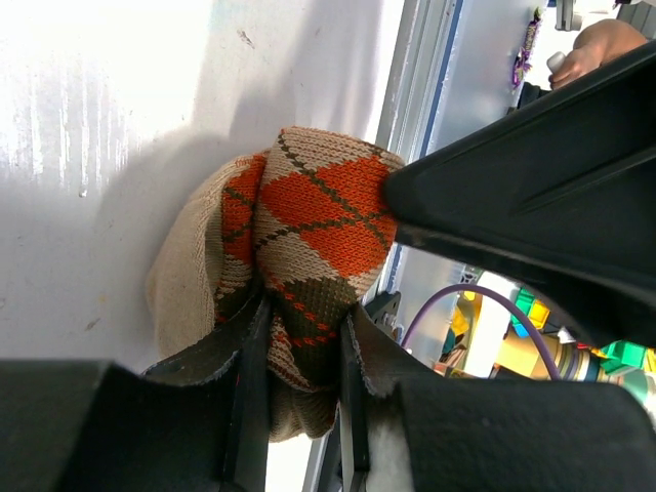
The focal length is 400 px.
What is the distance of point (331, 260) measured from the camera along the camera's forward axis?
112mm

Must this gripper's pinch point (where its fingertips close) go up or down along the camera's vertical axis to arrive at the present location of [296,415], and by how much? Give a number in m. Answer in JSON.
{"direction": "down", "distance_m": 0.034}

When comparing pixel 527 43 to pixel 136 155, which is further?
pixel 527 43

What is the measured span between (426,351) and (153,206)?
24.74 inches

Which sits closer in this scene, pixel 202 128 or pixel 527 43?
pixel 202 128

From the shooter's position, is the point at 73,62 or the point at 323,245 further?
the point at 323,245

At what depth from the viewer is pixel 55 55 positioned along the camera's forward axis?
0.079 meters

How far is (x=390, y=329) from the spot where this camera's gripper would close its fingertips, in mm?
206

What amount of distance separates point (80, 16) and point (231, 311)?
0.263 ft

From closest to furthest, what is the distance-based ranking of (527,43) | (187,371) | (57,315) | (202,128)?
(187,371), (57,315), (202,128), (527,43)

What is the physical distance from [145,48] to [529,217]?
4.16 inches

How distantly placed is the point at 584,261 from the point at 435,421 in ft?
0.303

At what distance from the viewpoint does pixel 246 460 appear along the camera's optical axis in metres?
0.087

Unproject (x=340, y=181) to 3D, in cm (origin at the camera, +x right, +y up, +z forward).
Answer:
(0.4, 1.8, 11.0)

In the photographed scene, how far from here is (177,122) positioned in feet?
0.360

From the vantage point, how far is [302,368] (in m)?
0.115

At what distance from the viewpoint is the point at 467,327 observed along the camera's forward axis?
3.923 feet

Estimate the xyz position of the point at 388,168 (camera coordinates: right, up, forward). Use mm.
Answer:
(18, 23, 116)

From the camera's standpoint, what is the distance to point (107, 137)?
0.094 metres

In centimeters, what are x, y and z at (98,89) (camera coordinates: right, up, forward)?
(-5.1, 3.6, 8.9)

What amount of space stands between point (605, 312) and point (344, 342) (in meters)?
0.138

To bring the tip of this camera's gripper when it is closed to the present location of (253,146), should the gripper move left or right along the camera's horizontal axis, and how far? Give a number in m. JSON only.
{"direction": "left", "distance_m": 0.019}

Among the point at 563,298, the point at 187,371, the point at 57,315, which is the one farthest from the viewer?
the point at 563,298

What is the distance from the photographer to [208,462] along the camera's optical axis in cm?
6.5

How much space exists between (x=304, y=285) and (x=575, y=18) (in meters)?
1.018

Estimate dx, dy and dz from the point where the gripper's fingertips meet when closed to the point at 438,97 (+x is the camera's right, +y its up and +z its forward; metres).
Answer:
(0.087, 0.127, 0.139)

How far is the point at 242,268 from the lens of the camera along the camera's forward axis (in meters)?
0.120
